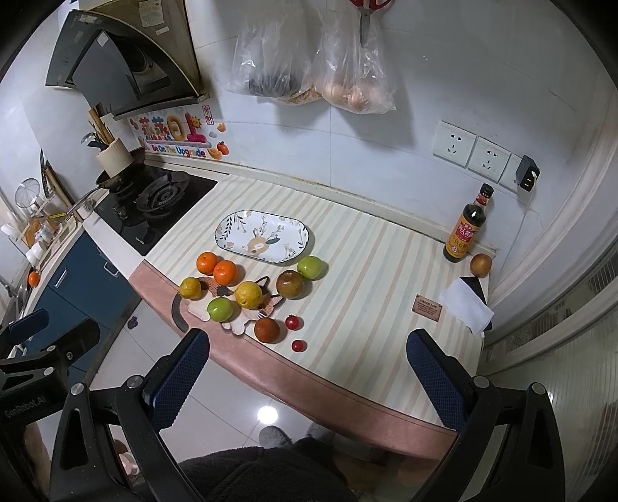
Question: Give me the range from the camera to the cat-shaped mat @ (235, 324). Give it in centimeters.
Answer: The depth is 52 cm.

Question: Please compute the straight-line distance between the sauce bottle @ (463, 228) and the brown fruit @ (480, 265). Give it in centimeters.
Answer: Roughly 13 cm.

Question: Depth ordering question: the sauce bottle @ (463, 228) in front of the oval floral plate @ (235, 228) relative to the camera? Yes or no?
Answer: yes

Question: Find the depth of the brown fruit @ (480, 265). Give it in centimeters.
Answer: The depth is 52 cm.

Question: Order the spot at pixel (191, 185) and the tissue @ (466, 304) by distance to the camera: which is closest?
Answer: I'd say the tissue @ (466, 304).

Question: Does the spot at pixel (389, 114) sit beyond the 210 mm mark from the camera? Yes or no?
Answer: yes

